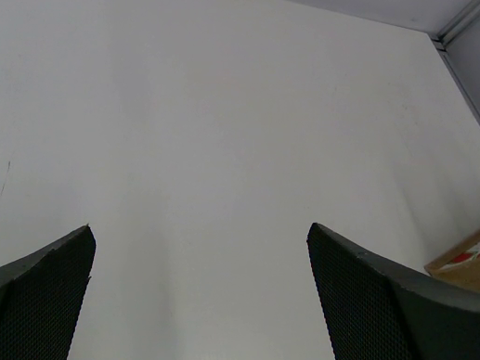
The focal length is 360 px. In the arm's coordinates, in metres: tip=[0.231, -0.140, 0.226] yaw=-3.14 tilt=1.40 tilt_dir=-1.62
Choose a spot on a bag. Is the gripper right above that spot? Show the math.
Bag: at (473, 263)
Where the gripper would land: (131, 322)
Gap right in the picture ≈ 0.391 m
Gap up in the picture ≈ 0.076 m
Picture right, in the arm's axes = (cos(yaw), sin(yaw)) = (cos(-3.14), sin(-3.14)) = (-1.000, -0.002)
Picture up, in the arm's axes = (-sin(yaw), cos(yaw)) = (0.002, -1.000)
Move = gap right × picture right + gap up × picture up = 0.391 × (-1.000, -0.002) + 0.076 × (0.002, -1.000) = (-0.391, -0.077) m
Goal = tip + move = (0.231, -0.140) + (-0.391, -0.077) = (-0.160, -0.217) m
Length of the move = √((-0.391)² + (-0.077)²) = 0.399 m
Lined up (within 0.02 m)? 0.399 ≥ 0.02, so no
